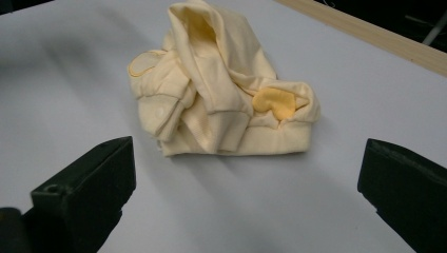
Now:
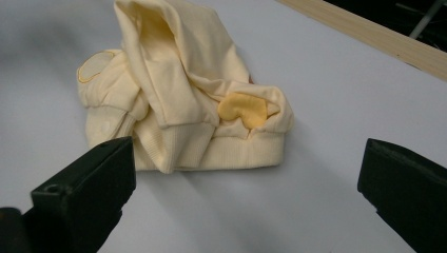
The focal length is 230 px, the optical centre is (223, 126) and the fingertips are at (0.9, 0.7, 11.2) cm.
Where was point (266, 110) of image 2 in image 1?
[295, 103]
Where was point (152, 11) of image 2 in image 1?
[199, 15]
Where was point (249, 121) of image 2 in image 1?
[279, 113]
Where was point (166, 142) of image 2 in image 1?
[211, 126]
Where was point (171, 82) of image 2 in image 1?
[216, 75]
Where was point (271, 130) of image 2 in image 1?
[301, 119]
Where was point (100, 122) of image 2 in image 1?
[154, 109]
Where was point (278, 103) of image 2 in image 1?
[307, 96]
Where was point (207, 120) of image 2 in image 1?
[244, 110]
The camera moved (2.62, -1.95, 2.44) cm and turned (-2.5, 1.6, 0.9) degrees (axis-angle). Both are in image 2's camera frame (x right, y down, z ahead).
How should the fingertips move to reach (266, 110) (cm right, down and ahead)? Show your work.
Match in image 1: (295, 103)
Lens distortion: small
With the camera's turn undone = (295, 103) rotated by (2.5, -1.6, -0.9) degrees = (288, 92)
Parallax in x = 288 − 266 = 22 px
Pixels from centre = 288 − 223 = 65 px
Depth = (focal length × move right − pixels from centre × move ahead) / parallax = (230 × 2.62 − 65 × 2.44) / 22 = (602.6 − 158.6) / 22 = 444 / 22 = 20.2 cm
Right of the camera = (x − centre x) × depth / focal length = (266 − 223) × 20.2 / 230 = 3.8 cm
Down from the camera = (y − centre y) × depth / focal length = (110 − 126) × 20.2 / 230 = -1.4 cm
Offset = (right, down, depth) − fingertips = (3.8, -1.4, 20.2) − (0.9, 0.7, 11.2) = (2.9, -2.1, 9.0) cm
Would closing now pinch that exact spot? no
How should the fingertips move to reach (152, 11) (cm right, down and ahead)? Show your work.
Match in image 1: (199, 15)
Lens distortion: small
With the camera's turn undone = (199, 15) rotated by (2.5, -1.6, -0.9) degrees = (190, 2)
Parallax in x = 190 − 152 = 38 px
Pixels from centre = 190 − 223 = -33 px
Depth = (focal length × move right − pixels from centre × move ahead) / parallax = (230 × 2.62 − (-33) × 2.44) / 38 = (602.6 − (-80.52)) / 38 = 683.12 / 38 = 18.0 cm
Right of the camera = (x − centre x) × depth / focal length = (152 − 223) × 18.0 / 230 = -5.6 cm
Down from the camera = (y − centre y) × depth / focal length = (11 − 126) × 18.0 / 230 = -9.0 cm
Offset = (right, down, depth) − fingertips = (-5.6, -9.0, 18.0) − (0.9, 0.7, 11.2) = (-6.5, -9.7, 6.8) cm
Would closing now pinch that exact spot? no
